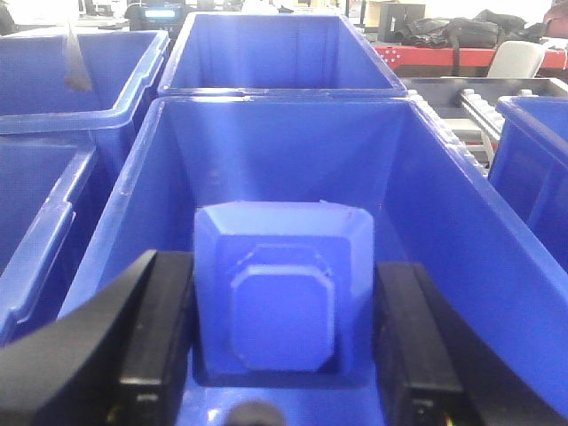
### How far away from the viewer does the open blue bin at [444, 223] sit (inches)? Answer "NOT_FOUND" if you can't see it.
It's 18.6 inches away.

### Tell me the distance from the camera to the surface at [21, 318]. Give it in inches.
Estimated at 11.5 inches.

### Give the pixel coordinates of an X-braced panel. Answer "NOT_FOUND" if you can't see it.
NOT_FOUND

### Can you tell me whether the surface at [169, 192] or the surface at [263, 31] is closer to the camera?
The surface at [169, 192] is the nearer one.

